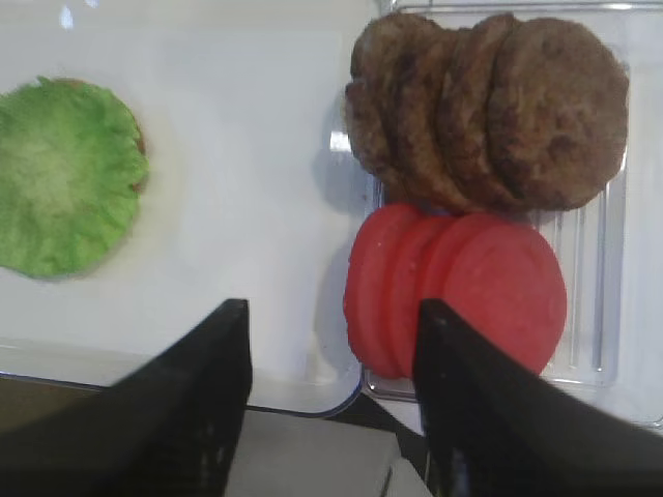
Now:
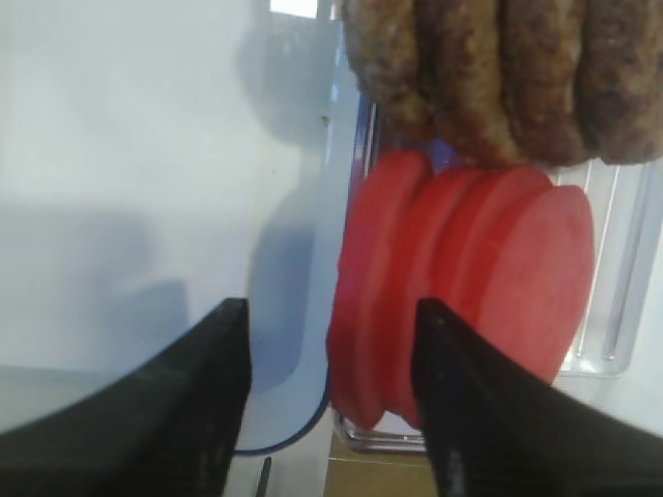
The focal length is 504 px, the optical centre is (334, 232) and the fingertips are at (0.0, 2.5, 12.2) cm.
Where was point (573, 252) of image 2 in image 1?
[535, 273]
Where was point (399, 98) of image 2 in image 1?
[380, 170]
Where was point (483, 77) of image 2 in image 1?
[423, 155]
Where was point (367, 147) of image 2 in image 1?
[378, 206]
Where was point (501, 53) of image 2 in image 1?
[438, 143]
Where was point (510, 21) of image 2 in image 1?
[438, 126]
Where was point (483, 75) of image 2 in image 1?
[423, 154]
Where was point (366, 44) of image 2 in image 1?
[358, 142]
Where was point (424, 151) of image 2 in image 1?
[416, 206]
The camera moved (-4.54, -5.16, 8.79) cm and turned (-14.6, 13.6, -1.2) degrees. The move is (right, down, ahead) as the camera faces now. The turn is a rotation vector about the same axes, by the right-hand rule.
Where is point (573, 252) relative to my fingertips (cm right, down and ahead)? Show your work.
In image 1: (535, 273)
Lens distortion: small
Without the rotation = (535, 273) rotated by (14.6, -13.6, 1.2) degrees = (407, 147)
Disparity in x = 407 − 573 = -166 px
Pixels from centre = 407 − 334 = 73 px
Depth = (focal length × move right − pixels from centre × move ahead) ÷ disparity = (504 × (-4.54) − 73 × 8.79) ÷ (-166) = (-2288.16 − 641.67) ÷ (-166) = -2929.83 ÷ (-166) = 17.6 cm
Right of the camera = (x − centre x) × depth ÷ focal length = (573 − 334) × 17.6 ÷ 504 = 8.3 cm
Down from the camera = (y − centre y) × depth ÷ focal length = (252 − 232) × 17.6 ÷ 504 = 0.7 cm
From the fingertips = (right, down, depth) − fingertips = (8.3, 0.7, 17.6) − (0.0, 2.5, 12.2) = (8.3, -1.8, 5.4) cm
Between the fingers? no
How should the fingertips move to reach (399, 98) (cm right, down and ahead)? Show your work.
In image 1: (380, 170)
Lens distortion: small
Without the rotation = (380, 170) rotated by (14.6, -13.6, 1.2) degrees = (261, 31)
Disparity in x = 261 − 399 = -138 px
Pixels from centre = 261 − 334 = -73 px
Depth = (focal length × move right − pixels from centre × move ahead) ÷ disparity = (504 × (-4.54) − (-73) × 8.79) ÷ (-138) = (-2288.16 − (-641.67)) ÷ (-138) = -1646.49 ÷ (-138) = 11.9 cm
Right of the camera = (x − centre x) × depth ÷ focal length = (399 − 334) × 11.9 ÷ 504 = 1.5 cm
Down from the camera = (y − centre y) × depth ÷ focal length = (98 − 232) × 11.9 ÷ 504 = -3.2 cm
From the fingertips = (right, down, depth) − fingertips = (1.5, -3.2, 11.9) − (0.0, 2.5, 12.2) = (1.5, -5.7, -0.3) cm
Between the fingers? no
